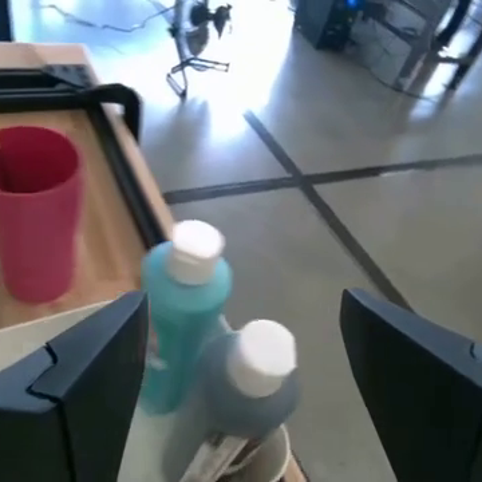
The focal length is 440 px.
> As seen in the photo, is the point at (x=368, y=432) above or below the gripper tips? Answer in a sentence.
In the photo, the point at (x=368, y=432) is below the gripper tips.
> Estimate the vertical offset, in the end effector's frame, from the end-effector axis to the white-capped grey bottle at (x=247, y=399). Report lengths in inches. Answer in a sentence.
It's 3.0 inches down.
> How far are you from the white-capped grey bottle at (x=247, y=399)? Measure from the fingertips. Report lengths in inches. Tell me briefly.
Looks like 3.7 inches.
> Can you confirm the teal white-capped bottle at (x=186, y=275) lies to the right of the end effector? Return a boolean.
false
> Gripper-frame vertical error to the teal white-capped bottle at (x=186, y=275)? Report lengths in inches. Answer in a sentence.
Shift 1.6 inches down.
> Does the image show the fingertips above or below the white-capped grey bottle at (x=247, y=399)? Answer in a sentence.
In the image, the fingertips are above the white-capped grey bottle at (x=247, y=399).
